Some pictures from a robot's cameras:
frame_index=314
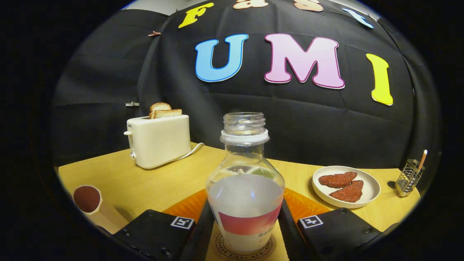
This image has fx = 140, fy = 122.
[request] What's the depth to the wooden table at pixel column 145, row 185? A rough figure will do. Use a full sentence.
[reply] The wooden table at pixel column 145, row 185 lies at roughly 27 centimeters from the camera.
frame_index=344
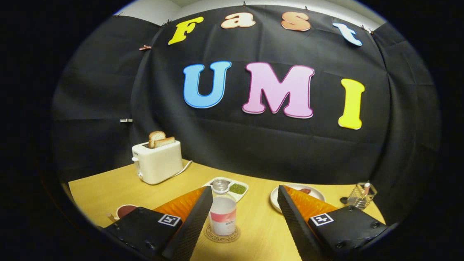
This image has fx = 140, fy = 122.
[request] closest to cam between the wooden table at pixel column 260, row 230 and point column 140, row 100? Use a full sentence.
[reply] Of the two, the wooden table at pixel column 260, row 230 and point column 140, row 100, the one nearest the camera is the wooden table at pixel column 260, row 230.
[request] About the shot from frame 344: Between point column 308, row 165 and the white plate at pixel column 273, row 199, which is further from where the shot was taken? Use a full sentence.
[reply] Checking the white plate at pixel column 273, row 199 against point column 308, row 165, the farther from the camera turns out to be point column 308, row 165.
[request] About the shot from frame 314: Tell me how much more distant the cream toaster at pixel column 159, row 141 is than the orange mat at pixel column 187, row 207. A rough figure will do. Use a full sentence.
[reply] Compared with the orange mat at pixel column 187, row 207, the cream toaster at pixel column 159, row 141 is farther from the lens by 28 centimeters.
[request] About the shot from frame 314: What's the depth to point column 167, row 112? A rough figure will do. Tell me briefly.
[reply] The depth of point column 167, row 112 is 41 centimeters.
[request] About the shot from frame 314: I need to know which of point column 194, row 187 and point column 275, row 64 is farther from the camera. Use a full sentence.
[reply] Seen from the camera, of point column 194, row 187 and point column 275, row 64 the further one is point column 275, row 64.
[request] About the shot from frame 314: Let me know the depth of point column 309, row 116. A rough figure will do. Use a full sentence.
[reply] As far as I can tell, point column 309, row 116 is 47 centimeters from the camera.
